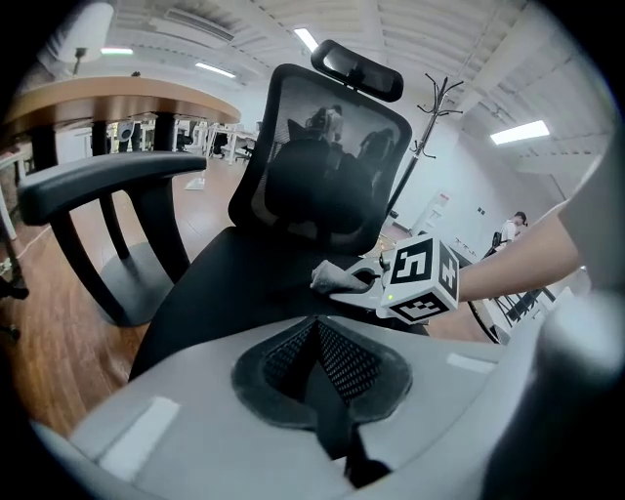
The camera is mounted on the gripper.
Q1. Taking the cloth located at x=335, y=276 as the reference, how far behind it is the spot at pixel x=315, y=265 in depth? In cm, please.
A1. 13.5

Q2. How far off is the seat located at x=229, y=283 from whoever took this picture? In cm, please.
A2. 22.2

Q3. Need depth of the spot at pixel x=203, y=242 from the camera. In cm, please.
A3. 88.2

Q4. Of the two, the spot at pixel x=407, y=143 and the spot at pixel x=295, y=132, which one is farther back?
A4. spot at pixel x=407, y=143

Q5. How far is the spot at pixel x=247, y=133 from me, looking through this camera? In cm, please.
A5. 272.5

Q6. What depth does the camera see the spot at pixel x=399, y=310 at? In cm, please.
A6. 14.3

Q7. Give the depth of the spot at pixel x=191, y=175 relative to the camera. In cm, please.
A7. 180.9

